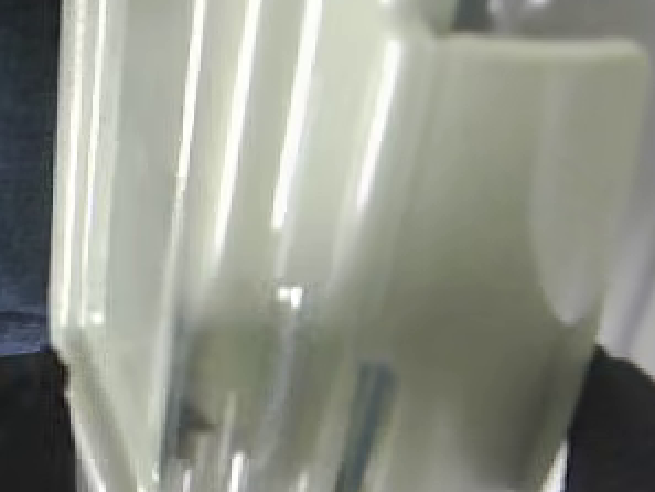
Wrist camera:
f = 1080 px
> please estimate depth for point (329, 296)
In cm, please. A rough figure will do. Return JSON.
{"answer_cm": 10}
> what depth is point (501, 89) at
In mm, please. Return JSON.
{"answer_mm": 86}
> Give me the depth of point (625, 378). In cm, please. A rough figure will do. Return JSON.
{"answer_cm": 11}
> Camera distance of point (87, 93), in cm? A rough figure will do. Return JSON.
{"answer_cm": 14}
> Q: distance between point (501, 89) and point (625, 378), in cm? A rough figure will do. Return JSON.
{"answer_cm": 4}
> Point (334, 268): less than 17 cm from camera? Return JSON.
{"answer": true}
